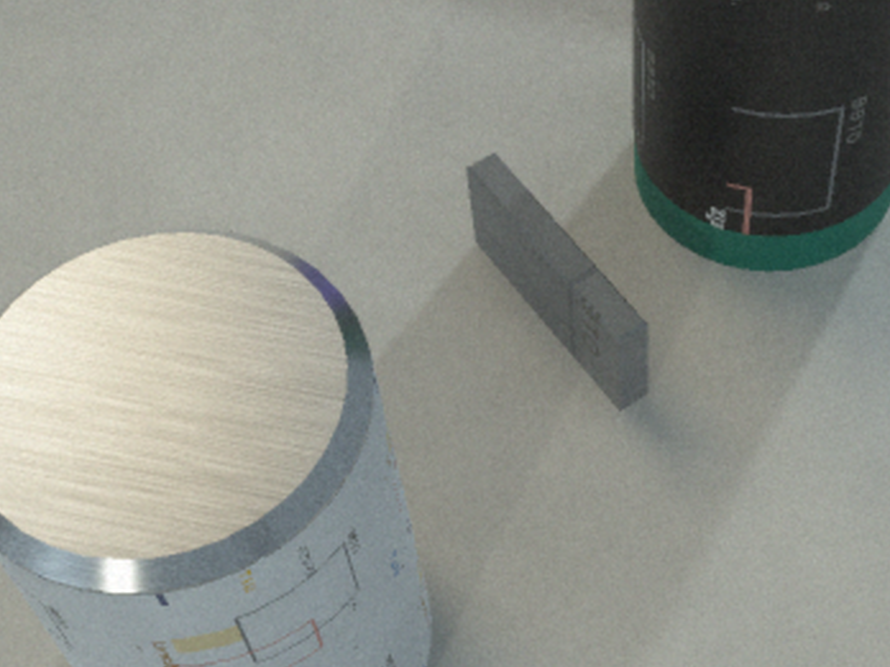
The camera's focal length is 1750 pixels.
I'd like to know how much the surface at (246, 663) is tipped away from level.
roughly 90 deg

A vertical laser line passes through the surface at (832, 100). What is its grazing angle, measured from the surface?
roughly 0 deg

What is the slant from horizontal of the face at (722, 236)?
roughly 89 deg

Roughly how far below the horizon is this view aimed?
roughly 56 deg

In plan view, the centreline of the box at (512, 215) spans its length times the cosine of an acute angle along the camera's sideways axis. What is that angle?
roughly 57 deg

